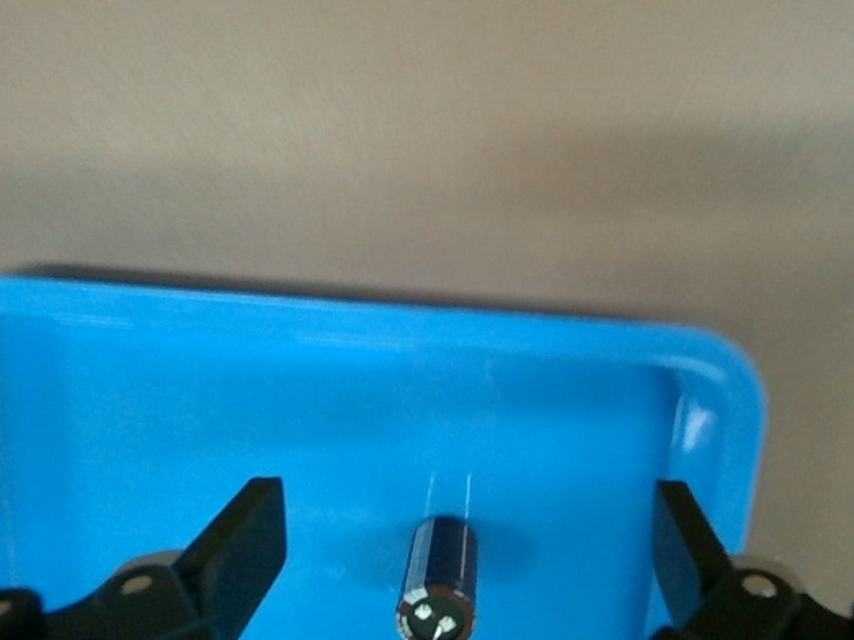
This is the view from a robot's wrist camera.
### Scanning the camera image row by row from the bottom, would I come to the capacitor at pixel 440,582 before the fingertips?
yes

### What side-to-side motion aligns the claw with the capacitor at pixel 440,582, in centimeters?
1.5 cm to the left

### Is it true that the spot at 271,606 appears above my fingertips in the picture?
no

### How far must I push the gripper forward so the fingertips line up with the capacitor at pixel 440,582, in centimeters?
6.5 cm

